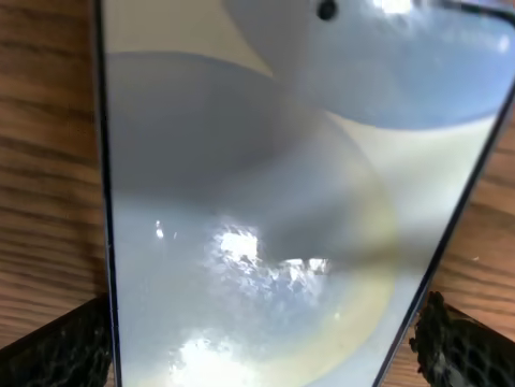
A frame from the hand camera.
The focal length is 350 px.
camera to the phone at (302, 114) distance pls
A) 0.04 meters
B) 0.07 meters
B) 0.07 meters
What left-right and up-down translation of the end effector aligns it with the phone at (302, 114), leaving depth alone?
A) 0.01 meters to the right / 0.06 meters down
B) 0.01 meters to the right / 0.06 meters up
B) 0.01 meters to the right / 0.06 meters up
